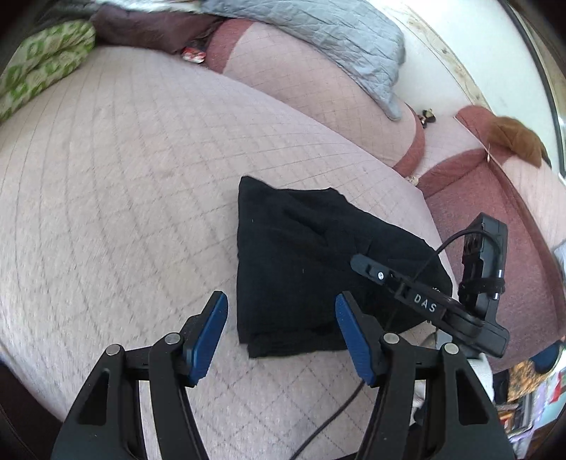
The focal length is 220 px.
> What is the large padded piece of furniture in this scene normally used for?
Sleeping or resting
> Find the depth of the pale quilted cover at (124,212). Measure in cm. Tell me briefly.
Approximately 15.8 cm.
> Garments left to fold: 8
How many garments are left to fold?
There are 8 garments left to fold.
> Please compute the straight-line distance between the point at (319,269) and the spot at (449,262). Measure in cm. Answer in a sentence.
The distance is about 58.5 cm.
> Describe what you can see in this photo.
A dark piece of fabric lies partly folded on a pale patterned cover, with robot gripper parts in the foreground. More fabrics, including a grey quilted one and a green and white patterned one, are near the far edge. Pinkish padded edges and cushions are on the right.
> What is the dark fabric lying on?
It is lying on a pale, patterned quilted cover.
